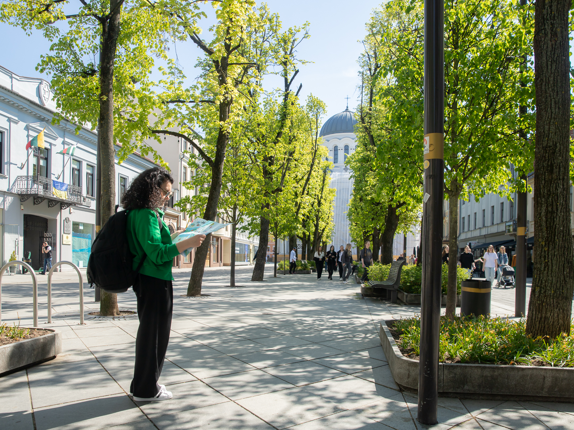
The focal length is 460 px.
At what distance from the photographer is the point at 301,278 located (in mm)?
24479

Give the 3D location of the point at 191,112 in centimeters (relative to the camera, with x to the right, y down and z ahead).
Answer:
(-256, -275, 1246)

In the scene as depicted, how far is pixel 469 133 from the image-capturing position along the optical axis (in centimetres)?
806

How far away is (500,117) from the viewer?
826cm

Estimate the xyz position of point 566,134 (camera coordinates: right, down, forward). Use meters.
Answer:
(3.21, -0.93, 5.31)

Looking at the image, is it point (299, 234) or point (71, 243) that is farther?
point (299, 234)

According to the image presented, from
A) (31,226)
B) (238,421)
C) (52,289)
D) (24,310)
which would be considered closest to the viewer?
(238,421)

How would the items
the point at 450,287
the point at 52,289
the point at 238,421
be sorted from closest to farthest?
the point at 238,421 < the point at 450,287 < the point at 52,289

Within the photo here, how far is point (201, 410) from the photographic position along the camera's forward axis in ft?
12.7

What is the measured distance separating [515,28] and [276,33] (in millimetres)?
11195

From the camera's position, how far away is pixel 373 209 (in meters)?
23.1

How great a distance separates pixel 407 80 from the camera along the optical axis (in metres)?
8.76

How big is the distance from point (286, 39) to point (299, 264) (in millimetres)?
16365

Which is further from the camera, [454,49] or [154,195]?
[454,49]

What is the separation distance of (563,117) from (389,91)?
163 inches

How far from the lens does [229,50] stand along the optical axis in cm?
1297

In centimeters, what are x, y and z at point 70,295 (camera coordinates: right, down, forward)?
(-610, 229, 1317)

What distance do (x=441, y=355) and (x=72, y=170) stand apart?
1142 inches

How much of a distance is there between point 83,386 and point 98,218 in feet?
22.4

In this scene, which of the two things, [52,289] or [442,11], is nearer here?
[442,11]

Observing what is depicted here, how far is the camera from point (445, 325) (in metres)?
5.84

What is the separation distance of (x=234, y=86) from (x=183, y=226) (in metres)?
36.0

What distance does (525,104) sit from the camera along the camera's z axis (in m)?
8.31
